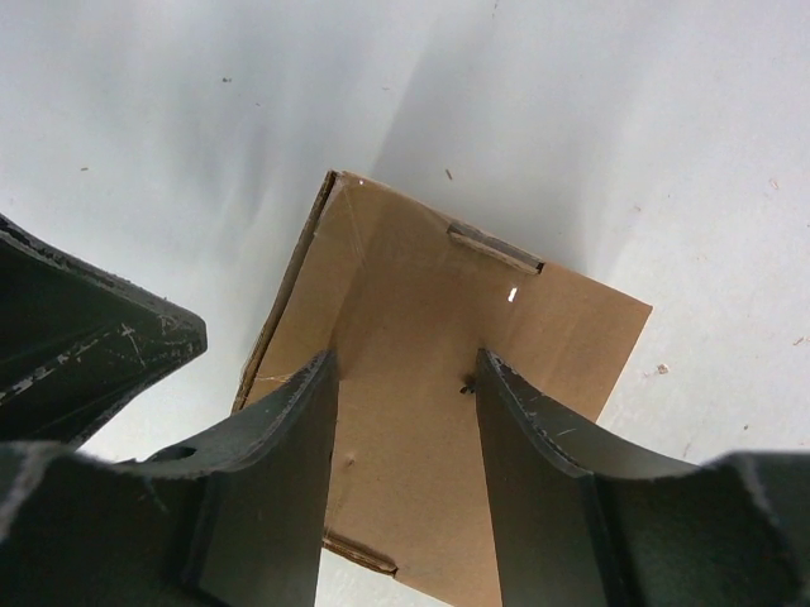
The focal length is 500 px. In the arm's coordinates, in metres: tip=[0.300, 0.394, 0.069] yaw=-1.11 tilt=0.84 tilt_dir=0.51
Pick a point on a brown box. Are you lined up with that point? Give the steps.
Brown box: at (395, 285)
Where the gripper would land if lowered straight down: (406, 362)
Gap right in the image ~ -0.003 m
Gap up in the image ~ 0.024 m
Image right, in the arm's axes = (cos(yaw), sin(yaw)) = (cos(-1.11), sin(-1.11)) = (0.445, -0.896)
Image up, in the arm's axes = (-sin(yaw), cos(yaw)) = (0.896, 0.445)
Move = gap right * image right + gap up * image up = -0.003 * (0.445, -0.896) + 0.024 * (0.896, 0.445) = (0.020, 0.013) m
Goal = tip + move = (0.300, 0.394) + (0.020, 0.013) = (0.320, 0.407) m
Length of the move = sqrt(0.020**2 + 0.013**2) = 0.024 m
Lined up (within 0.02 m)? 0.024 >= 0.02, so no
